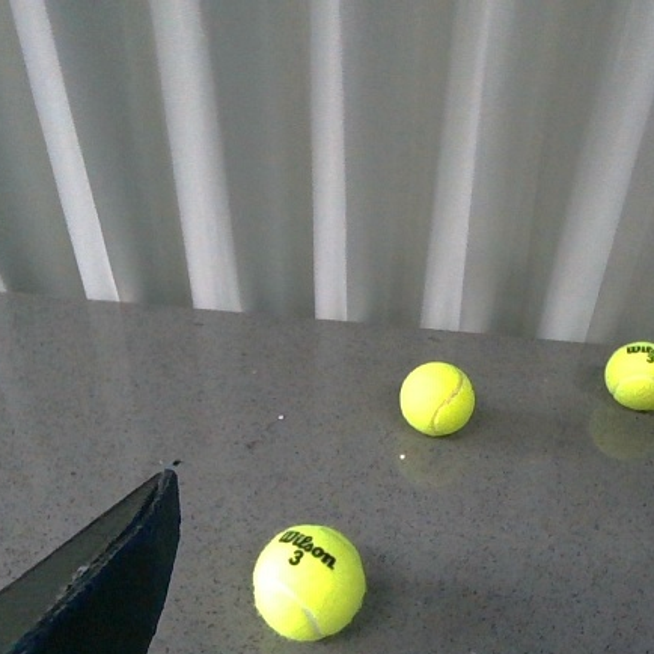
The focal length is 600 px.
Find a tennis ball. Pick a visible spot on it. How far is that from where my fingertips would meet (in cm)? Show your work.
Where the fingertips would meet: at (418, 497), depth ≈ 10.2 cm
Tennis ball: at (308, 576), depth ≈ 34.8 cm
Forward = object depth - fingertip depth = 34.8 - 10.2 = 24.6 cm
Right of the fingertips ≈ -4.2 cm
Down from the fingertips ≈ 9.8 cm
Distance = sqrt(forward^2 + right^2 + down^2) = sqrt(24.6^2 + (-4.2)^2 + 9.8^2) = 26.8 cm
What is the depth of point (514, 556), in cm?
43.6
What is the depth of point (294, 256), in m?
0.724
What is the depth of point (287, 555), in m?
0.356
